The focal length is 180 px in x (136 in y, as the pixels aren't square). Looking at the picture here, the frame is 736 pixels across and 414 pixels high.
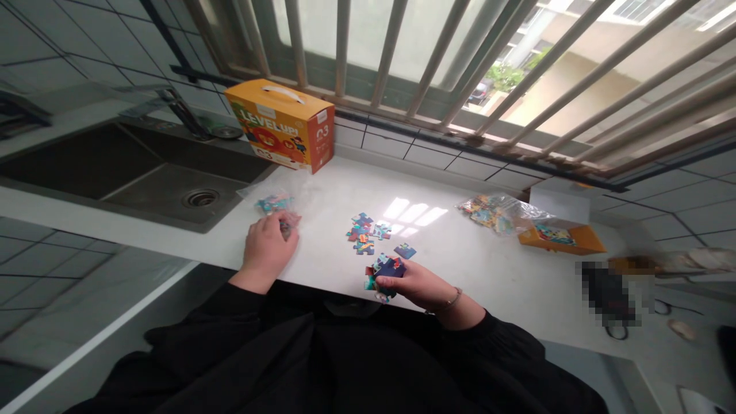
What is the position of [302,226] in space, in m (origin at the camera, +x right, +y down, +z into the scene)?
(-0.171, 0.060, 0.447)

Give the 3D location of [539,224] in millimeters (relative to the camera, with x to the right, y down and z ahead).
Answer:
(517, 71, 573)

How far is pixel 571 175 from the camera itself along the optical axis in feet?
1.80

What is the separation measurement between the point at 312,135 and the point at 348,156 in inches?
8.05

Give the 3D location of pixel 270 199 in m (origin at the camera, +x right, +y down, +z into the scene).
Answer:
(-0.262, -0.029, 0.471)

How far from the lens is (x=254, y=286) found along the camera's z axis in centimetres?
29.7

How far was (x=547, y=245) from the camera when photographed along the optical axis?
551mm

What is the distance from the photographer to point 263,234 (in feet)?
1.13

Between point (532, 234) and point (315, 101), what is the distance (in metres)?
0.74

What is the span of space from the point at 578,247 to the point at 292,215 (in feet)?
2.69

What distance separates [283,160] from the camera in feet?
1.77

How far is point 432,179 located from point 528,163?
27.1cm

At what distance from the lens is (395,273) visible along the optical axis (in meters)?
0.33

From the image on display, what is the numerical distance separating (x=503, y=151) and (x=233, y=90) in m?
0.68

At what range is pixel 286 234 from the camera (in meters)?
0.42

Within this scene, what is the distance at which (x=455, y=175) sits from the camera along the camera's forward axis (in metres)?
0.63

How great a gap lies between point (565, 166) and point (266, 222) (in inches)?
30.88

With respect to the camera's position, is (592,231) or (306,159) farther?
(592,231)

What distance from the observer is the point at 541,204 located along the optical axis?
0.57m
